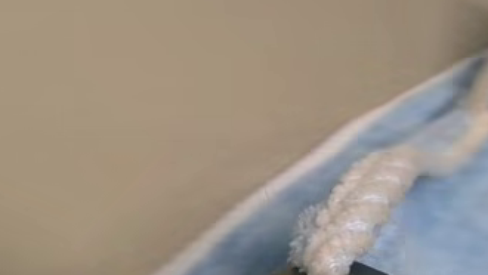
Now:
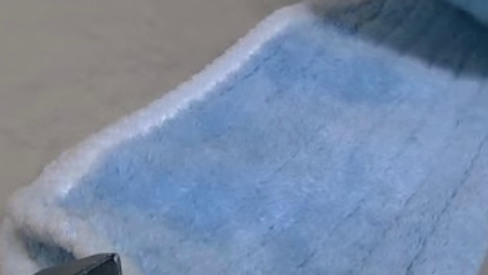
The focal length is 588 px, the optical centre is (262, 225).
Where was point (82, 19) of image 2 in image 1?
[282, 90]
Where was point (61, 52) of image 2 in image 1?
[271, 119]
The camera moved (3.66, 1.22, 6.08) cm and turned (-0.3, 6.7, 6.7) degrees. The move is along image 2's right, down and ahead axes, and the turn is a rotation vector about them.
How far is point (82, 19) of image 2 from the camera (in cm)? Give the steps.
Same point in image 1: (282, 90)
Lens distortion: small
Without the rotation = (282, 90) rotated by (0.3, -6.7, -6.7) degrees = (197, 89)
Shift in x = 197 - 82 = 115 px
Pixels from centre = 197 - 262 = -65 px
Depth = (focal length · move right - pixels from centre · move ahead) / shift = (588 · 3.66 - (-65) · 6.08) / 115 = (2152.08 - (-395.2)) / 115 = 2547.28 / 115 = 22.2 cm
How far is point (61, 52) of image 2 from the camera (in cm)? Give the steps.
Same point in image 1: (271, 119)
Lens distortion: small
Without the rotation = (271, 119) rotated by (0.3, -6.7, -6.7) degrees = (189, 119)
Shift in x = 189 - 61 = 128 px
Pixels from centre = 189 - 262 = -73 px
Depth = (focal length · move right - pixels from centre · move ahead) / shift = (588 · 3.66 - (-73) · 6.08) / 128 = (2152.08 - (-443.84)) / 128 = 2595.92 / 128 = 20.3 cm
